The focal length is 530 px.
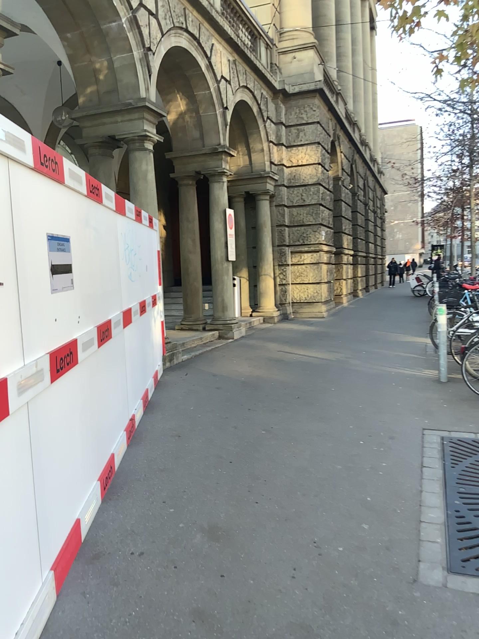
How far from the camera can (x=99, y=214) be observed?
3801mm

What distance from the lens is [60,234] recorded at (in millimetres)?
2764

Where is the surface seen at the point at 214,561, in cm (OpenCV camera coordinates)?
(-12, 128, 273)

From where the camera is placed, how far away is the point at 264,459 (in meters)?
4.10

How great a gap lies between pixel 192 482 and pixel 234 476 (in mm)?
304

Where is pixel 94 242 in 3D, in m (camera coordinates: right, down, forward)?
(-0.97, -0.47, 3.58)

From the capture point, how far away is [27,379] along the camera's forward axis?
88.0 inches

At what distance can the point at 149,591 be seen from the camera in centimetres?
250

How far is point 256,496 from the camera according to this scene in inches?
136

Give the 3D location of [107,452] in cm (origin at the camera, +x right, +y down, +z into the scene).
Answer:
(-94, 100, 382)

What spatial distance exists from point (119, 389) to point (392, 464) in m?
2.22

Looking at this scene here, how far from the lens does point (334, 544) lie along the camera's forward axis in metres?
2.88

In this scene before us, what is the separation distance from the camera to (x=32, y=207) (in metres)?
2.36

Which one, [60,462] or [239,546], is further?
[239,546]

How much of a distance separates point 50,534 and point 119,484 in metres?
1.23

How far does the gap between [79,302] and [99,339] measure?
24.0 inches

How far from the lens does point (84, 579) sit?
2.61 m

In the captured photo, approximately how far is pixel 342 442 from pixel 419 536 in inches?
58.3

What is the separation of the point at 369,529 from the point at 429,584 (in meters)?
0.54
